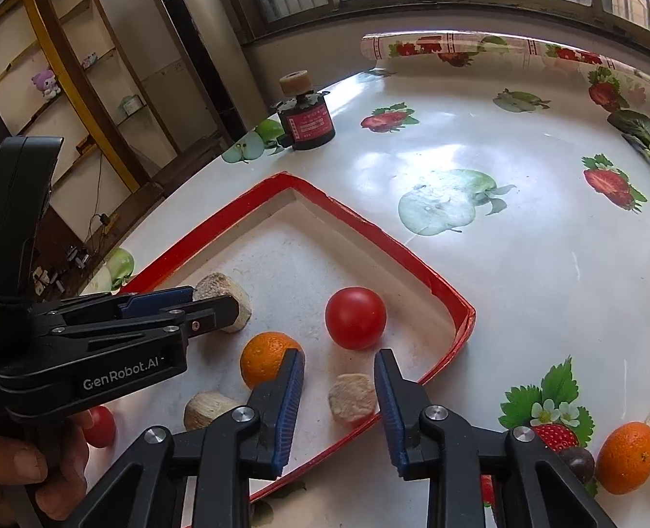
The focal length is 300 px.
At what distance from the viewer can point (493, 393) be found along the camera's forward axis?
12.2cm

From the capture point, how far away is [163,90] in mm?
1564

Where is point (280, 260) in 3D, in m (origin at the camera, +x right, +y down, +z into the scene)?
(-0.033, -0.003, 0.222)

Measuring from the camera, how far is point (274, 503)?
11.6 centimetres

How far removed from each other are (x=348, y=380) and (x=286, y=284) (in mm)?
93

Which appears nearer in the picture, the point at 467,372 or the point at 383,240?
the point at 467,372

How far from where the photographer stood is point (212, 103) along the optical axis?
5.284 ft

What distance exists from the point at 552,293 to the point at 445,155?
6.60 inches

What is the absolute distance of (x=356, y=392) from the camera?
0.125 m

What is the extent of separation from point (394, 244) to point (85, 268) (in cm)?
185.9

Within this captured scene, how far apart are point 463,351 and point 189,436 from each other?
0.135 meters

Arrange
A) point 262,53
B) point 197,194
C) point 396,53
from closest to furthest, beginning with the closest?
point 197,194, point 396,53, point 262,53

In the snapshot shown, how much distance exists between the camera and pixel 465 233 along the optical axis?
0.190 m

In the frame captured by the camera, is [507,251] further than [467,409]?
Yes

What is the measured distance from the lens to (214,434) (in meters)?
0.064

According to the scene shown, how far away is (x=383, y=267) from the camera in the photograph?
18.7cm

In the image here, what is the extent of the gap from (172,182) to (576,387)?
1.607 m

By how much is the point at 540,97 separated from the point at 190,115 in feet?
6.775

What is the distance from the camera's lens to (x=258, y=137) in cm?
36.6

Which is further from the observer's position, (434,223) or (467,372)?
(434,223)

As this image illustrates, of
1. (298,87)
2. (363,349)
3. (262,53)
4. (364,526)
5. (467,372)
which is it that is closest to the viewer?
(364,526)

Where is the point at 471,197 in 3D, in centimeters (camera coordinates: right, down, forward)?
(11.4, -5.4, 21.1)

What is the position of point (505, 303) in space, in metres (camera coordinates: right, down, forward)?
(0.105, 0.022, 0.150)
